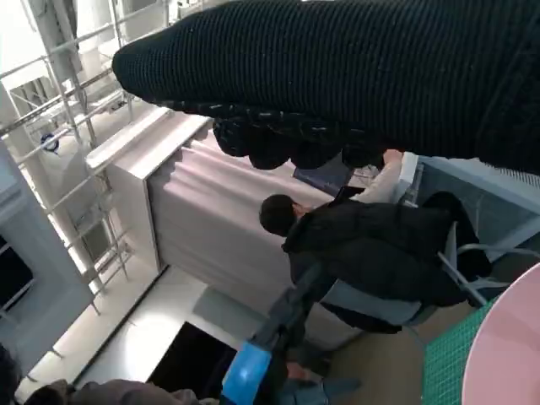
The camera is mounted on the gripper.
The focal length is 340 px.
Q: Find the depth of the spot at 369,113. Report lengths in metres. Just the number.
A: 0.067
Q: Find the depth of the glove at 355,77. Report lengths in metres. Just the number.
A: 0.065
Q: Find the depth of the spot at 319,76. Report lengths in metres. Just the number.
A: 0.068
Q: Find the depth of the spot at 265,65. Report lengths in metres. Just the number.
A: 0.070
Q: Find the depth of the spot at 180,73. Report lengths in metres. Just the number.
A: 0.077
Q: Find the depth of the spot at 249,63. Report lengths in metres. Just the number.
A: 0.071
